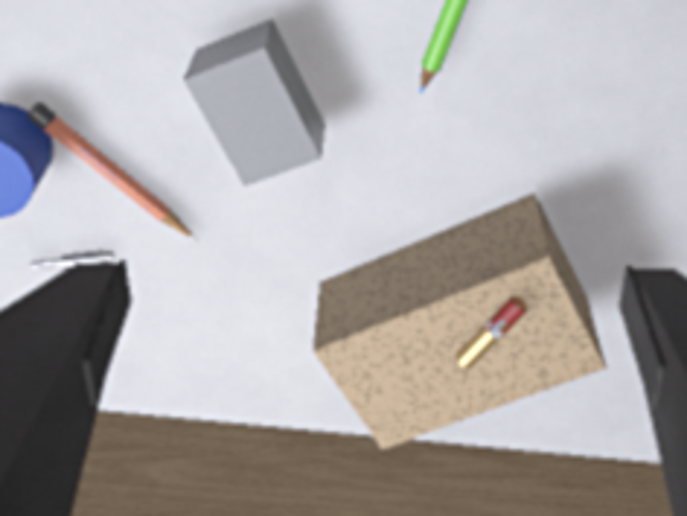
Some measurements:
| the pencil near (106, 167) distance from lens | 0.496 metres |
| nearest pick (the spot at pixel (542, 502), the box near (438, 307)) | the box near (438, 307) |
| the spot at pixel (82, 27) distance from lens | 0.463 metres |
| the spot at pixel (382, 284) distance to camera | 0.509 metres |
| the spot at pixel (397, 33) distance from the box near (438, 307) | 0.132 metres |
| the spot at pixel (400, 467) z-depth | 1.050 metres |
| straight-line distance the pencil near (106, 167) to the spot at pixel (339, 269) | 0.134 metres |
| the spot at pixel (339, 269) observed depth | 0.538 metres |
